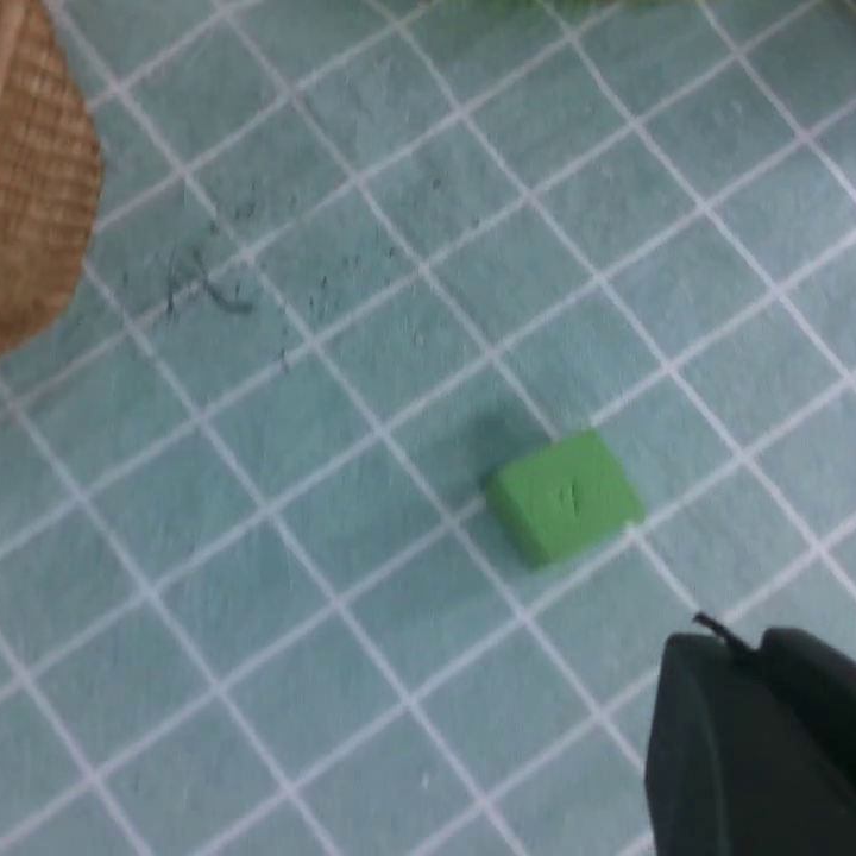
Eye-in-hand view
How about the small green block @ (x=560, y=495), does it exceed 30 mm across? yes
